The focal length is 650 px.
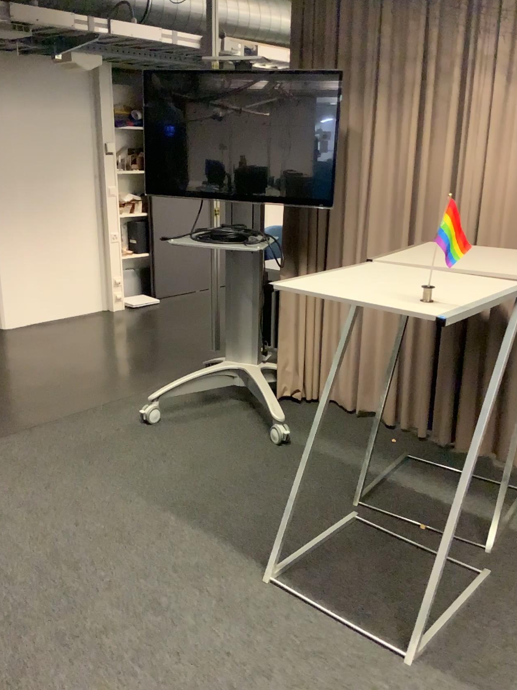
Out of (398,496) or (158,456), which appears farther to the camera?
(158,456)

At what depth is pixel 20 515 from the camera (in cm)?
273

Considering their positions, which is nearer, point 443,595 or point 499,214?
point 443,595

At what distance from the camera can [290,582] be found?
2.34 metres

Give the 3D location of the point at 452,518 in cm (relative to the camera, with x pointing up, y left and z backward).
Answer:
(-53, -60, -201)

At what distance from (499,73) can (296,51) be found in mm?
1246

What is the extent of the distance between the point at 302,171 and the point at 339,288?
4.99 ft

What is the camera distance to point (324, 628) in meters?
2.12

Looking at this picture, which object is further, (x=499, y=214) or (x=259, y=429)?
(x=259, y=429)

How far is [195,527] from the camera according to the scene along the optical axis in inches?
105

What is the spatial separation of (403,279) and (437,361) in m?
1.33

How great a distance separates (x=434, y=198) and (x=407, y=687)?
2221mm

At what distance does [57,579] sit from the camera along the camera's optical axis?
2335 mm

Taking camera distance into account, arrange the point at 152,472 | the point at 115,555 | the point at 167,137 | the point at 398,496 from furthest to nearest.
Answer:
1. the point at 167,137
2. the point at 152,472
3. the point at 398,496
4. the point at 115,555

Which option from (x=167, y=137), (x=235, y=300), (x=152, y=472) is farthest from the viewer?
(x=235, y=300)

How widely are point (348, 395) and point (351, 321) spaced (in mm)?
451

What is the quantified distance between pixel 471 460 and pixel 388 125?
6.38ft

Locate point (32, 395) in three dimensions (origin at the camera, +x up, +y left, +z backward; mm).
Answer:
(-312, 1395, -4029)

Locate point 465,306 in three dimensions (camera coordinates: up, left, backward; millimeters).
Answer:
(110, -588, -1853)

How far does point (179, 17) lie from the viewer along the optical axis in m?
4.19

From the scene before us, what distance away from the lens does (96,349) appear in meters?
4.95

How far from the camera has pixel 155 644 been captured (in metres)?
2.05

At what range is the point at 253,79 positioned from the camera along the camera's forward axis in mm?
3341
